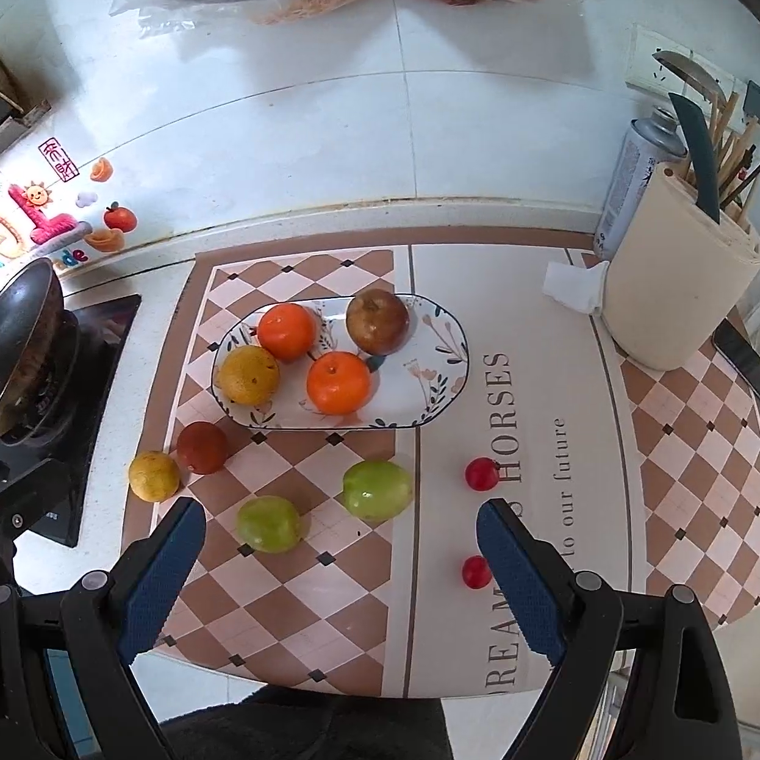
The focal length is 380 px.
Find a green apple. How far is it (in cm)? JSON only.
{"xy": [377, 490], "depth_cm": 30.7}
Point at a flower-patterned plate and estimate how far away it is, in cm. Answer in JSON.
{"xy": [415, 382], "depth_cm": 38.4}
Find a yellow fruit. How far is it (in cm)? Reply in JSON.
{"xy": [249, 377], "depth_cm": 36.0}
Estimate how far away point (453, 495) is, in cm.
33.9
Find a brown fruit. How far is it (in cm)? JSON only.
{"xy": [377, 319], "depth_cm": 36.0}
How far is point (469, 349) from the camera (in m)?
0.40
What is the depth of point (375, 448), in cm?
37.4
